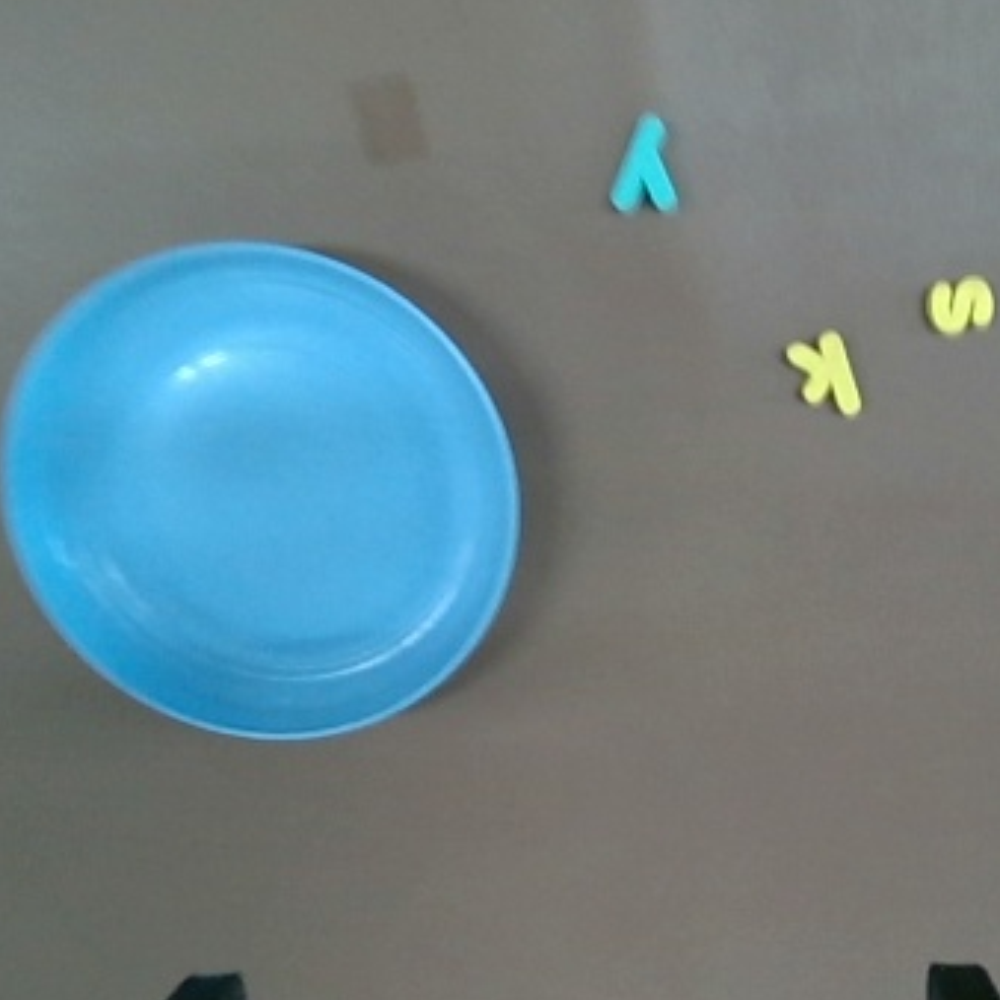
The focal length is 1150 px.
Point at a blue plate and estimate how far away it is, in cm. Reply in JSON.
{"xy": [258, 483], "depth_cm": 46.0}
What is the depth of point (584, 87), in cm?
42.8
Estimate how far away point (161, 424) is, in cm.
45.1
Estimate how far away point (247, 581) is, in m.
0.47
